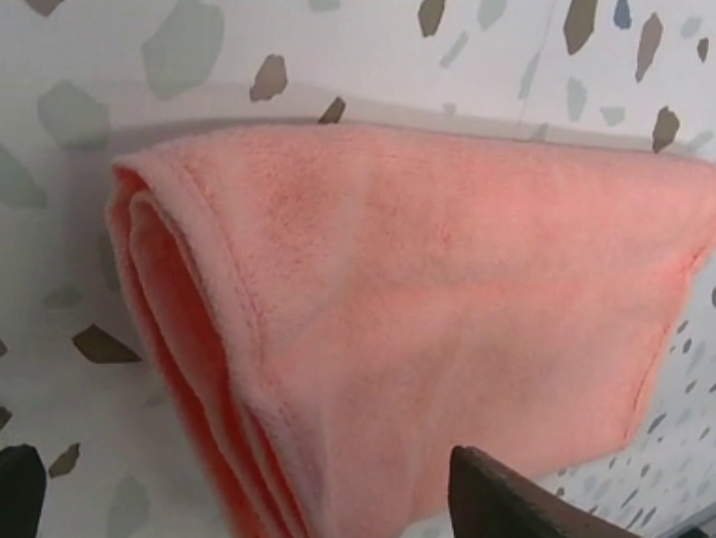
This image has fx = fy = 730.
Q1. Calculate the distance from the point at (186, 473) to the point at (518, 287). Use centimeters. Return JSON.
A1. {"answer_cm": 11.1}

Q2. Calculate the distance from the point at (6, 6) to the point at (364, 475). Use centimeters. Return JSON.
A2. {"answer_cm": 14.4}

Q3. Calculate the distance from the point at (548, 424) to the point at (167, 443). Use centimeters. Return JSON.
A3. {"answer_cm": 15.2}

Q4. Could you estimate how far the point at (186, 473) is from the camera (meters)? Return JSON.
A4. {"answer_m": 0.194}

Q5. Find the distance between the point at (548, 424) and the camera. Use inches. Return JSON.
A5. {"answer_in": 10.9}

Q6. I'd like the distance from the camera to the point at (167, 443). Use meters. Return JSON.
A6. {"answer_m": 0.185}

